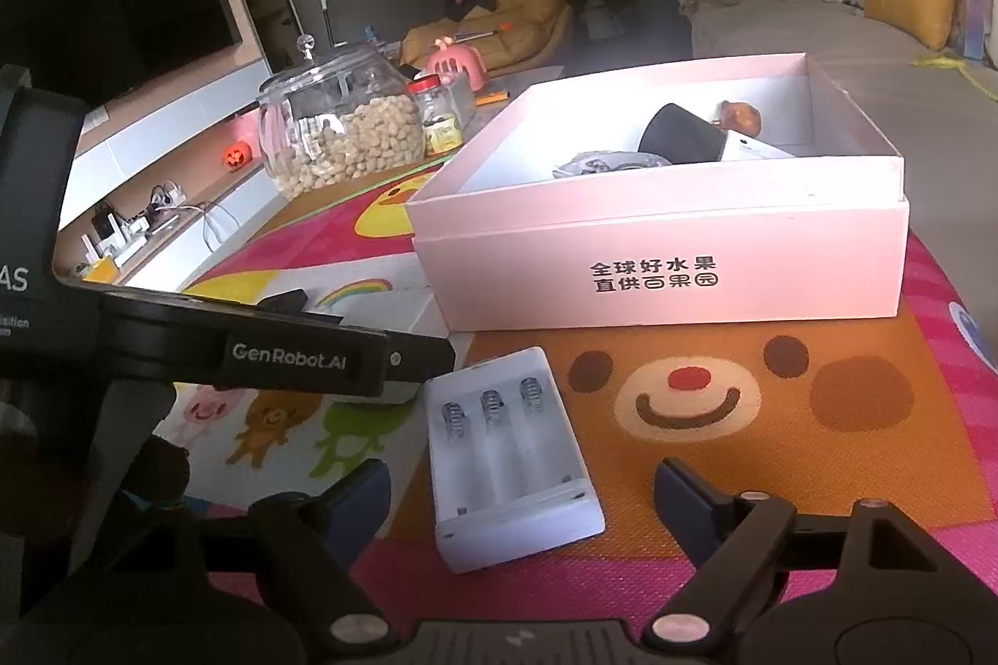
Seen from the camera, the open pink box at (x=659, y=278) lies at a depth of 20.5 centimetres.
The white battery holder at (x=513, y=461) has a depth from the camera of 14.9 centimetres.
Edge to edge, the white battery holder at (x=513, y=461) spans 4.3 centimetres.
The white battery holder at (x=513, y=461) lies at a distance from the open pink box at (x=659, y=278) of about 9.7 centimetres.
